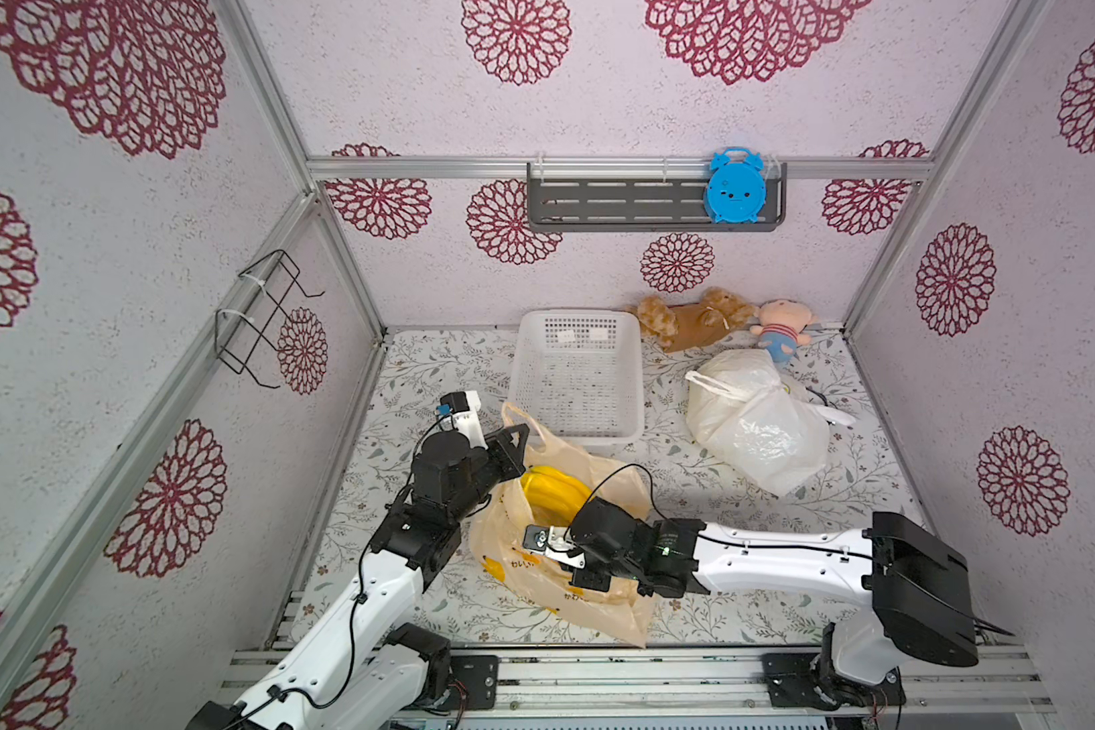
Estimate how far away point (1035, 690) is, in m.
0.754
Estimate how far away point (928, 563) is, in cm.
46.2
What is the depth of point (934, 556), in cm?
46.2
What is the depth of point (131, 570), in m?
0.612
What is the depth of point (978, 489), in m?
0.880
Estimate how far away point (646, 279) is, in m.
1.181
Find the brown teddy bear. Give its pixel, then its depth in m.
(674, 328), 1.106 m
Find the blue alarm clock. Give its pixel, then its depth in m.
(736, 184), 0.919 m
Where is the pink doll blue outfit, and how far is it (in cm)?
(783, 324), 115.6 cm
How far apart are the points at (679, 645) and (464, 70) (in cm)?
100.7
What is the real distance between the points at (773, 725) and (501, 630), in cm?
42.9
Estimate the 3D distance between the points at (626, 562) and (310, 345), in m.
0.787
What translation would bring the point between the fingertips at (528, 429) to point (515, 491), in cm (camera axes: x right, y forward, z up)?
-1.6, -2.5, -9.3
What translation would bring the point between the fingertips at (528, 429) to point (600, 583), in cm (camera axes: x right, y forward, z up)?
11.3, -8.5, -20.8
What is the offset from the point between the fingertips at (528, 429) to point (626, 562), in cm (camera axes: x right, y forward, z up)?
14.1, -20.4, -13.4
